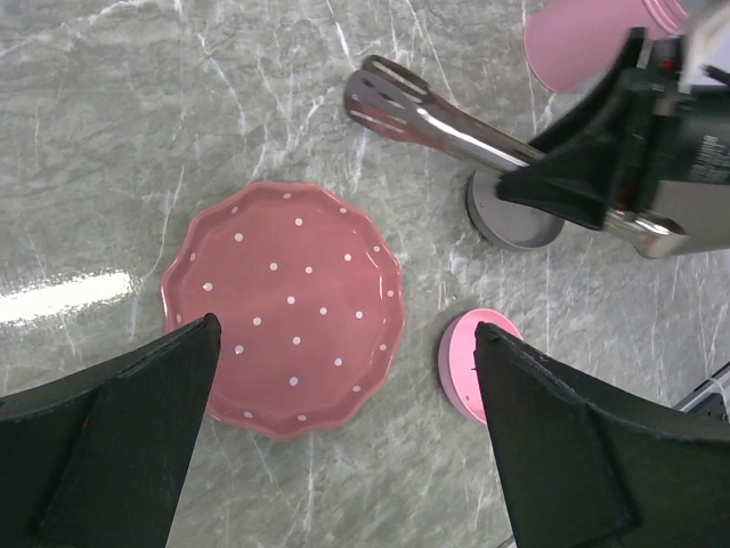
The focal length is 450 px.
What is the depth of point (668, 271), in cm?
65.4
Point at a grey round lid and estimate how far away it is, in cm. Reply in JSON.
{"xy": [513, 227], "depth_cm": 48.5}
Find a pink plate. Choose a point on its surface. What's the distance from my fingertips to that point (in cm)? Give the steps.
Where the fingertips would meet: pixel (345, 330), depth ≈ 14.9 cm
Pink plate: pixel (294, 271), depth ≈ 36.1 cm
Ahead = object depth − fingertip depth = 36.1 − 14.9 = 21.2 cm
Right of the fingertips ≈ -4.9 cm
Down from the fingertips ≈ -2.2 cm
Total distance = √(ahead² + right² + down²) = √(21.2² + (-4.9)² + (-2.2)²) = 21.9 cm
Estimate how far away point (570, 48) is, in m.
0.503
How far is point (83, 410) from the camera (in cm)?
7.9
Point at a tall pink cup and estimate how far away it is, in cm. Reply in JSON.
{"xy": [574, 37], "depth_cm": 49.3}
